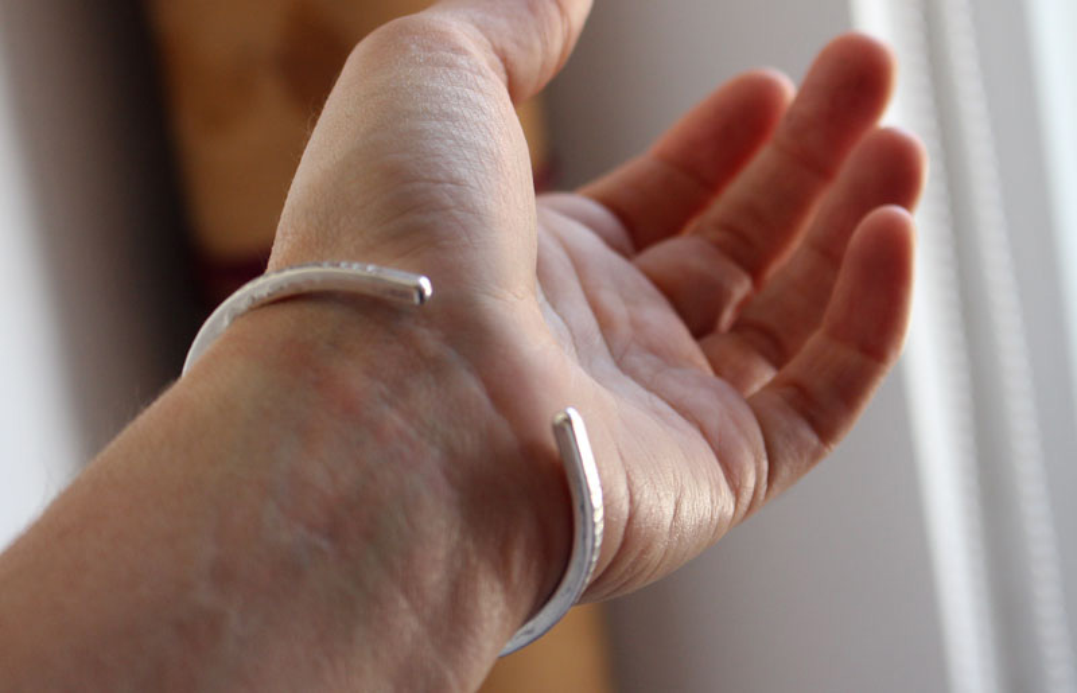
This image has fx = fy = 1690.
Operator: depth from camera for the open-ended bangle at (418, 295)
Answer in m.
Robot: 0.214
